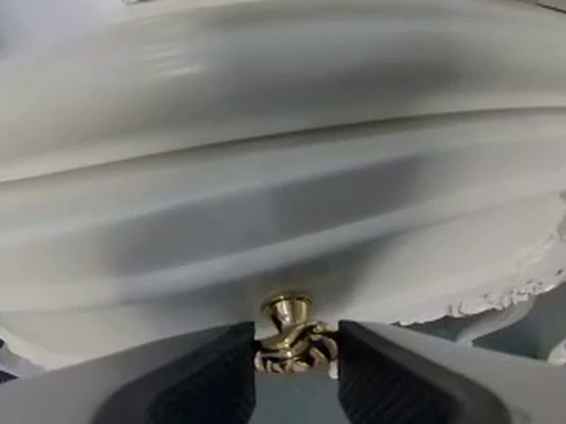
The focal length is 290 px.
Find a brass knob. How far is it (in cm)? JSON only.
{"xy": [289, 335], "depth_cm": 8.5}
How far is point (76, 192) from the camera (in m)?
0.068
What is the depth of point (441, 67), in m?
0.067
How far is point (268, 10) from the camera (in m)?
0.060
